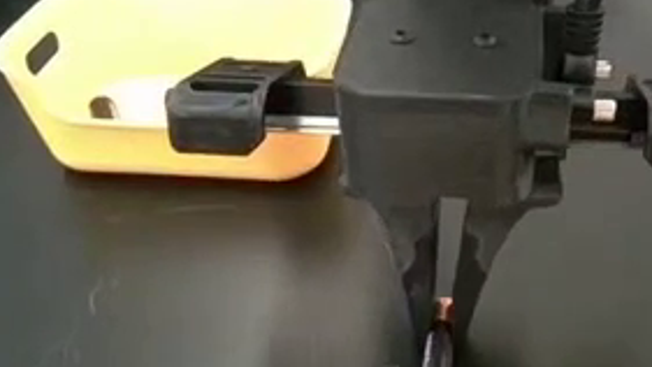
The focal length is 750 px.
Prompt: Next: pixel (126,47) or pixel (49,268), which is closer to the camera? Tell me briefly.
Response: Weighing pixel (126,47) against pixel (49,268) for camera distance, the nearer is pixel (49,268).

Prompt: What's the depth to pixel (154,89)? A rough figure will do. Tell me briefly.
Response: The depth of pixel (154,89) is 482 mm.

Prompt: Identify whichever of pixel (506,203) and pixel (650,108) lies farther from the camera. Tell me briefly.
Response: Looking at pixel (506,203) and pixel (650,108), the one further back is pixel (650,108).

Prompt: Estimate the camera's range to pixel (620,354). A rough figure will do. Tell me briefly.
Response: From the lens, pixel (620,354) is about 291 mm away.

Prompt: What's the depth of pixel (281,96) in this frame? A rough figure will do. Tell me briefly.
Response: Pixel (281,96) lies at roughly 248 mm from the camera.

